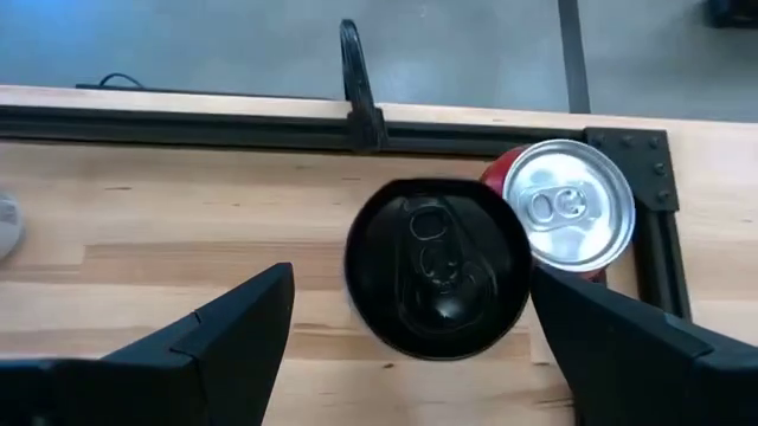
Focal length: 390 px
jaw tip to the can seen at (x=561, y=184) distance = 82 millimetres.
